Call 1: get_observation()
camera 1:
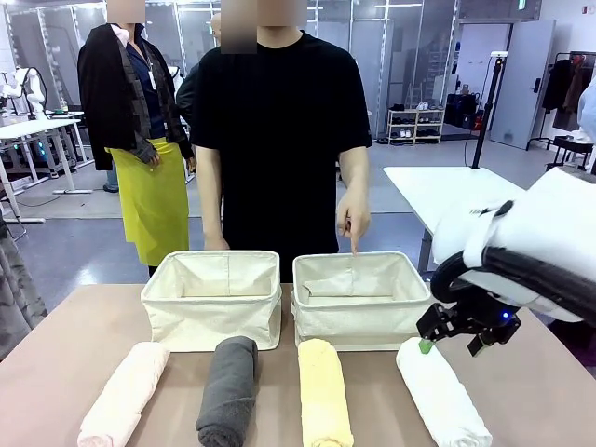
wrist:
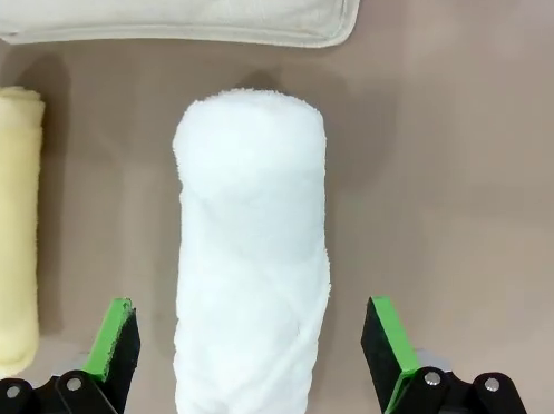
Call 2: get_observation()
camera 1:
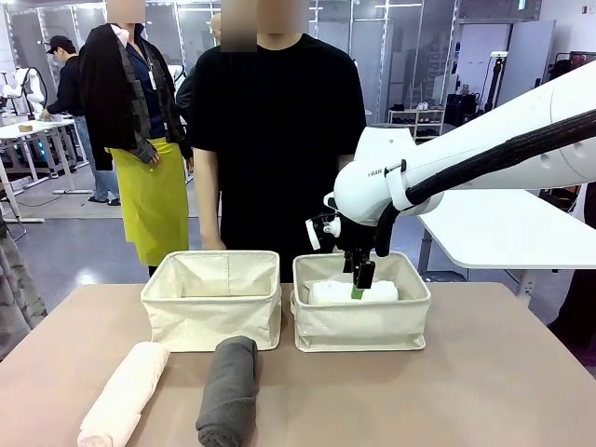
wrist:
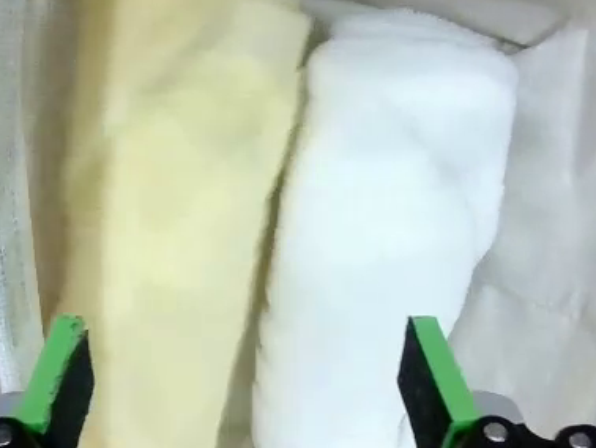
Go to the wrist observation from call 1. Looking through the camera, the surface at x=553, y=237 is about 230 mm away.
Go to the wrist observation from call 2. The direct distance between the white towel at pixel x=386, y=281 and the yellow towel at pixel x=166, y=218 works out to 80 mm.
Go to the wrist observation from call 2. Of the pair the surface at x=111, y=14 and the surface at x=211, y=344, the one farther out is the surface at x=211, y=344.
